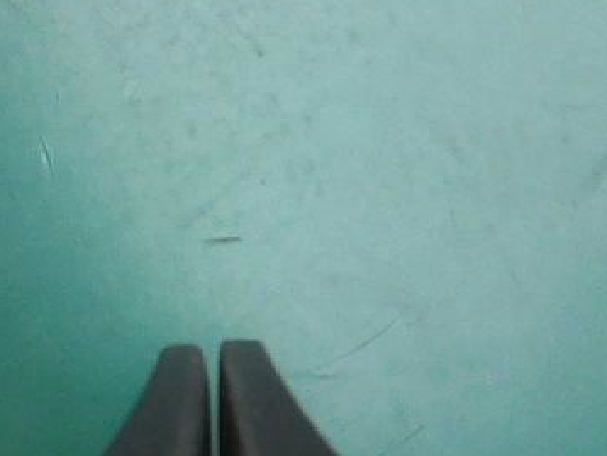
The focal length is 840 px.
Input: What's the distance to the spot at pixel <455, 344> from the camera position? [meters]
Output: About 0.215m.
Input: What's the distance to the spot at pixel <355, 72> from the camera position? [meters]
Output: About 0.224m.
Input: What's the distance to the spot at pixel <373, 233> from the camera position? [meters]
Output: About 0.217m.
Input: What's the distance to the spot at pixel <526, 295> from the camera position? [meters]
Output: About 0.219m.
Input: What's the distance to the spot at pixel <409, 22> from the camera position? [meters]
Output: About 0.228m.
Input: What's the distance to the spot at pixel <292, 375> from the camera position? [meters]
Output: About 0.208m.
